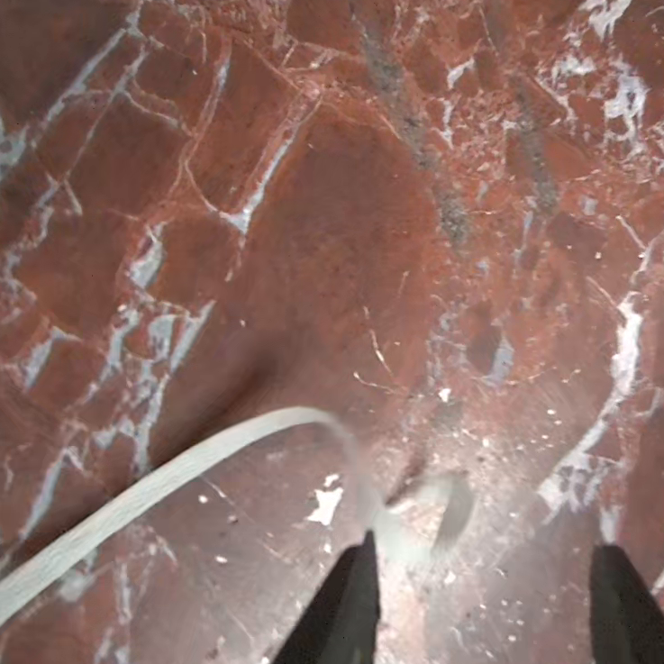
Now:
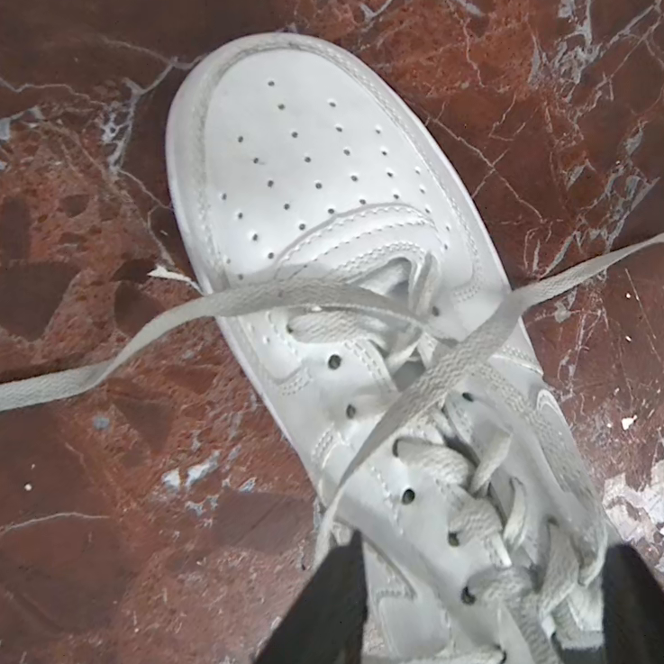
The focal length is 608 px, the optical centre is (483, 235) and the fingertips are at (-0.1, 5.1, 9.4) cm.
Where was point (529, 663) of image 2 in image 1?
out of view
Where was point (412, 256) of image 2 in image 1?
out of view
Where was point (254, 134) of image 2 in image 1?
out of view
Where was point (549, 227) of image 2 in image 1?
[4, 466]
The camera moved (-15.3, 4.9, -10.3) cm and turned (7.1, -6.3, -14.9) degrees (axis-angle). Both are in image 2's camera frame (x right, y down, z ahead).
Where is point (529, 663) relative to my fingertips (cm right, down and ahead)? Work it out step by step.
In image 1: out of view, so can't triangulate
Depth by eye ≈ 14.3 cm
Right of the camera ≈ 1.1 cm
Down from the camera ≈ 9.4 cm
From the fingertips = (right, down, depth) - fingertips = (1.1, 9.4, 14.3) - (-0.1, 5.1, 9.4) = (1.2, 4.3, 4.9) cm
Between the fingers? no
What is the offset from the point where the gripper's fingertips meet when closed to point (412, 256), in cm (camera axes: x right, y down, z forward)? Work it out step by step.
In image 1: out of view, so can't triangulate
Depth by eye ≈ 17.7 cm
Right of the camera = (x - centre x) * depth / focal length = (412 - 483) * 17.7 / 608 = -2.1 cm
Down from the camera = (y - centre y) * depth / focal length = (256 - 235) * 17.7 / 608 = 0.6 cm
From the fingertips = (right, down, depth) - fingertips = (-2.1, 0.6, 17.7) - (-0.1, 5.1, 9.4) = (-2.0, -4.5, 8.3) cm
Between the fingers? no
